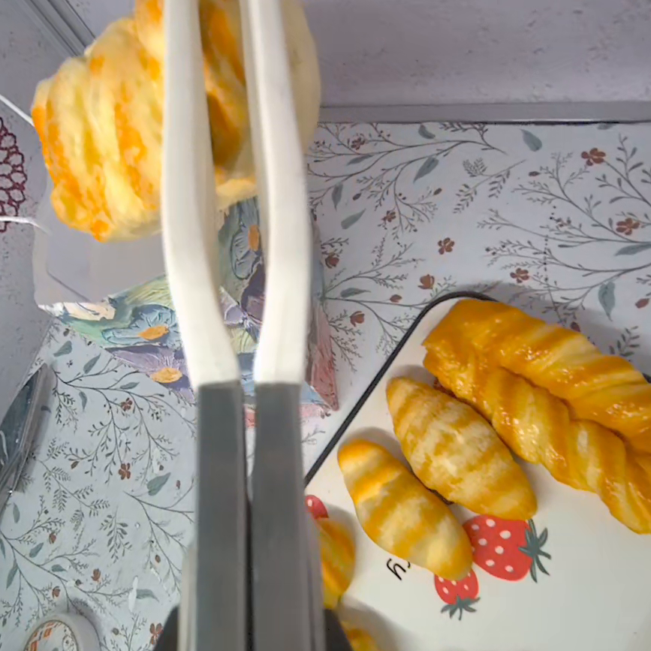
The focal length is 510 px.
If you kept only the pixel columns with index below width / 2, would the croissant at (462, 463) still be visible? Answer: no
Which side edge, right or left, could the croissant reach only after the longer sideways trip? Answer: left
